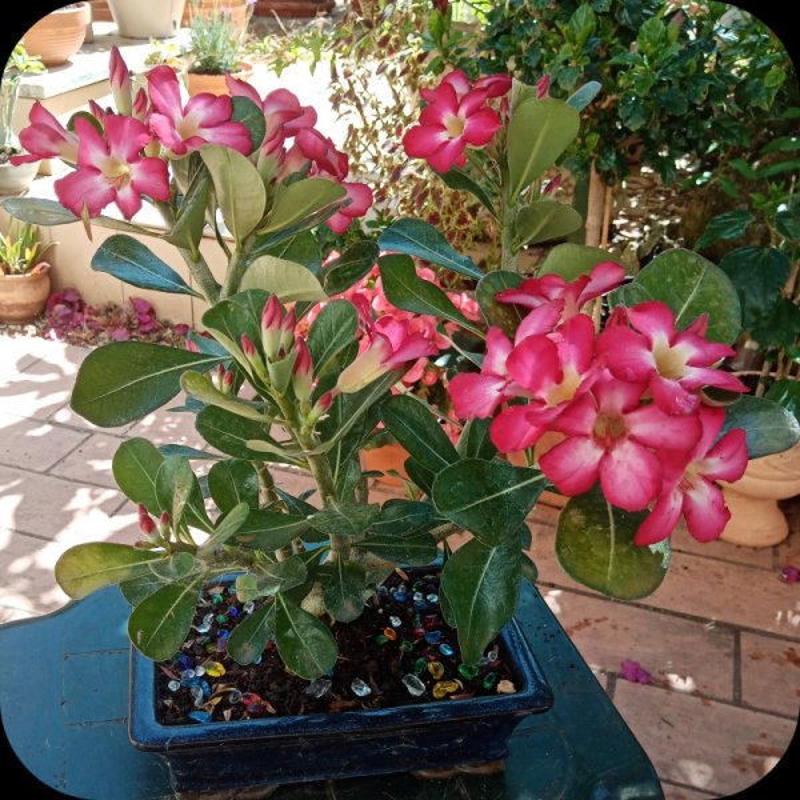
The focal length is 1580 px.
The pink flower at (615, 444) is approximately 0.07 m in width.
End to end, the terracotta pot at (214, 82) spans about 0.13 m.
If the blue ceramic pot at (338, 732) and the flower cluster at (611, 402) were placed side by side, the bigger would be the blue ceramic pot.
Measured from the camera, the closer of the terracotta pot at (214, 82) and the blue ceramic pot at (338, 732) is the blue ceramic pot.
